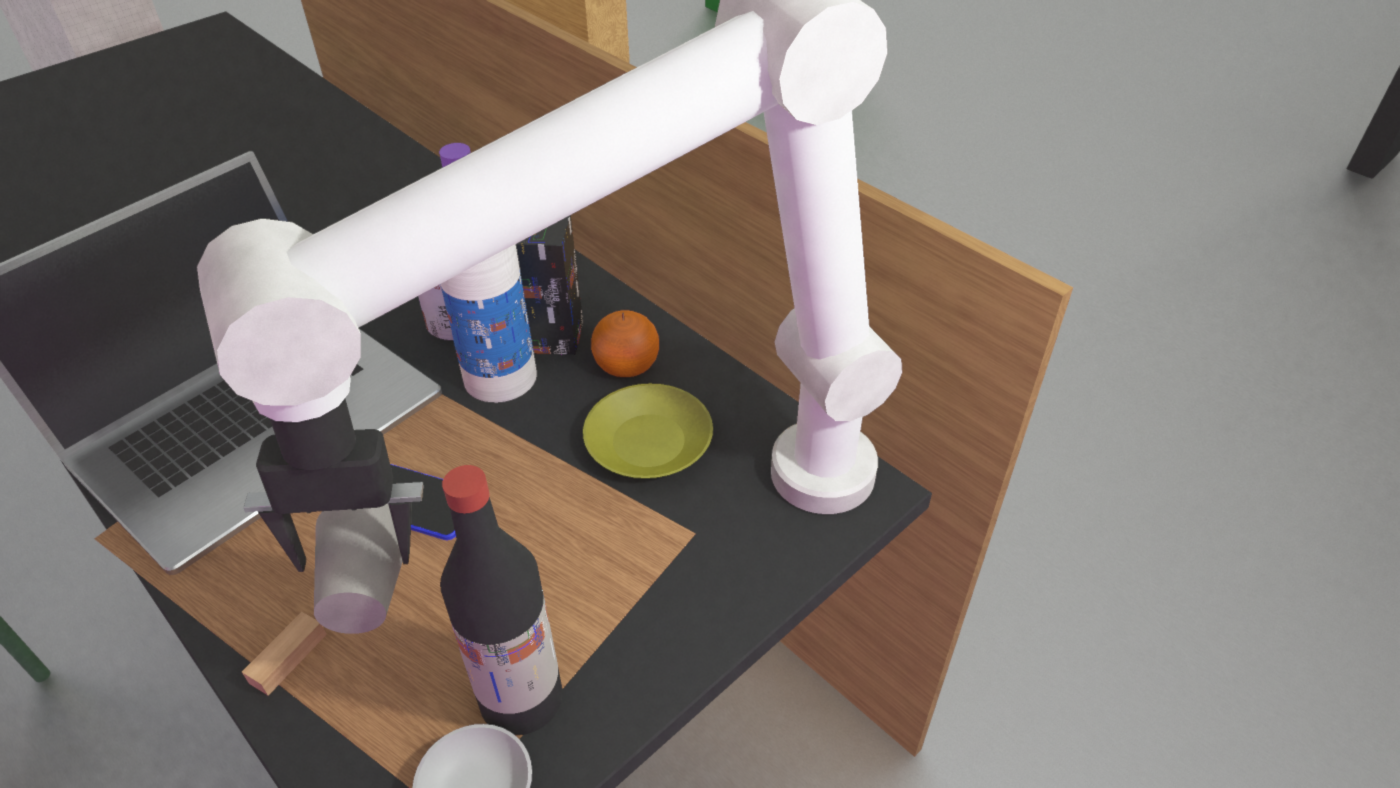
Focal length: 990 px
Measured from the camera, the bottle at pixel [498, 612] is 0.75m away.
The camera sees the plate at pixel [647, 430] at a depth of 1.14m.
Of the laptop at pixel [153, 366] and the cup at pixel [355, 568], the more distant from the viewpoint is the laptop.
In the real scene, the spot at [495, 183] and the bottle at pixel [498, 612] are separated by 0.32m, point to point.
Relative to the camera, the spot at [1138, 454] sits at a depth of 2.24m.
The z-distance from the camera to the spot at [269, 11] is 3.96m.
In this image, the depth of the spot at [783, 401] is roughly 1.17m.
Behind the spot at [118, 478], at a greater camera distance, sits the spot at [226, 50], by 0.76m.
